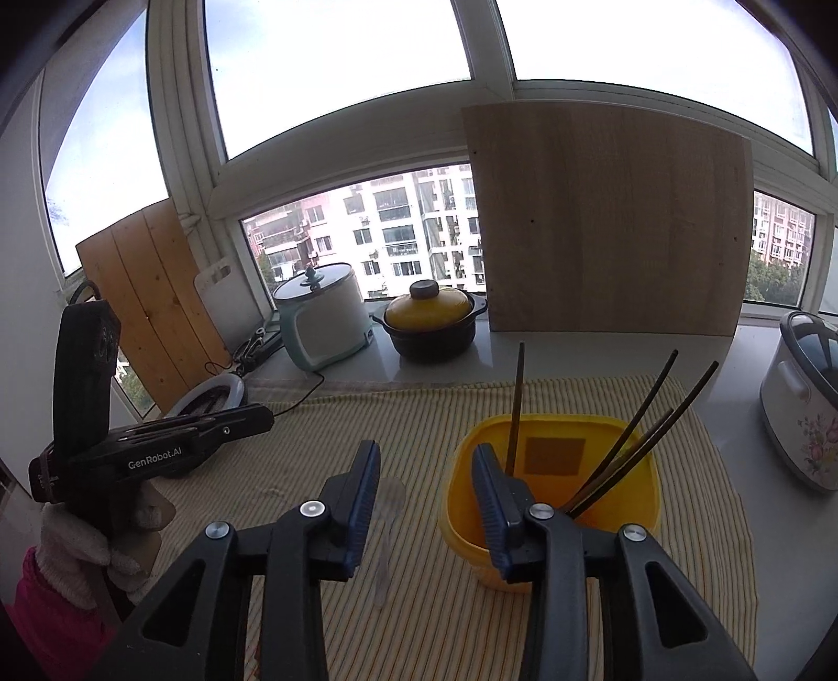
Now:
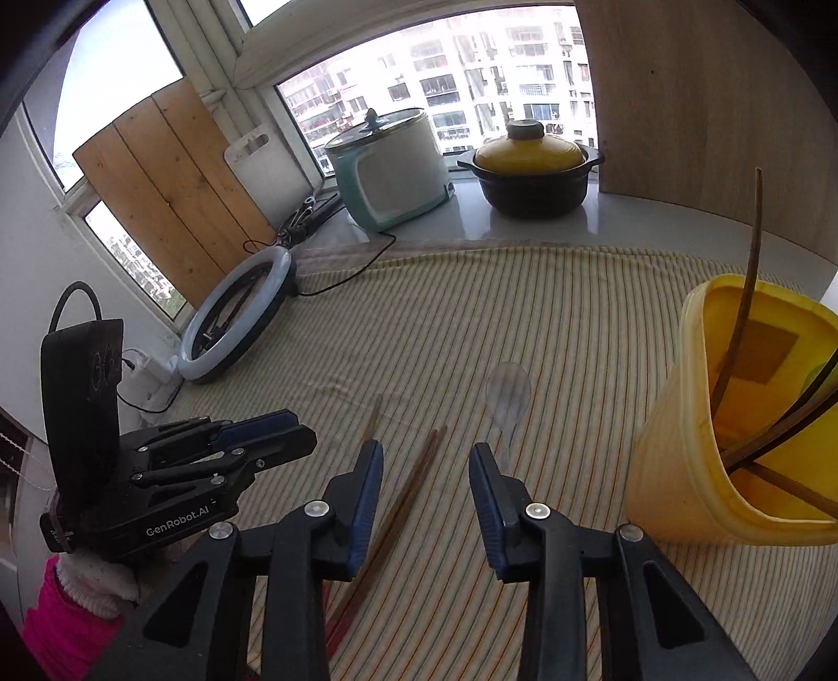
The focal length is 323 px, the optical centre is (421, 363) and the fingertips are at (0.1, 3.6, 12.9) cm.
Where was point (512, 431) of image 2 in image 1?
[391, 523]
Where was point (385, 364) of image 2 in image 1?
[311, 476]
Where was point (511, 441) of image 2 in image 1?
[391, 530]
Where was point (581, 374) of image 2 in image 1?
[443, 483]
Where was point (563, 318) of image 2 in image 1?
[437, 443]
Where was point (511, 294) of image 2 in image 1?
[401, 426]
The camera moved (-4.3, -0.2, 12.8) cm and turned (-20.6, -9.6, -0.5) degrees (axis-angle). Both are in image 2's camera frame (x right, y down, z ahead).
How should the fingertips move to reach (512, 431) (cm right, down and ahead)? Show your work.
Match in image 1: (391, 523)
Lens distortion: too large to triangulate
Depth: about 23.4 cm
Right of the camera: about 6.8 cm
Down from the camera: about 5.2 cm
From the fingertips = (right, down, depth) - fingertips = (6.8, 5.2, 23.4) - (0.1, 3.6, 12.9) = (6.7, 1.6, 10.5) cm
Would the fingertips close on that exact spot? no
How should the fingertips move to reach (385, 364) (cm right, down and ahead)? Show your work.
Match in image 1: (311, 476)
Lens distortion: too large to triangulate
Depth: about 30.7 cm
Right of the camera = (x - centre x) * depth / focal length = (385 - 421) * 30.7 / 323 = -3.4 cm
Down from the camera = (y - centre y) * depth / focal length = (364 - 363) * 30.7 / 323 = 0.1 cm
From the fingertips = (right, down, depth) - fingertips = (-3.4, 0.1, 30.7) - (0.1, 3.6, 12.9) = (-3.5, -3.5, 17.8) cm
Would the fingertips close on that exact spot? no
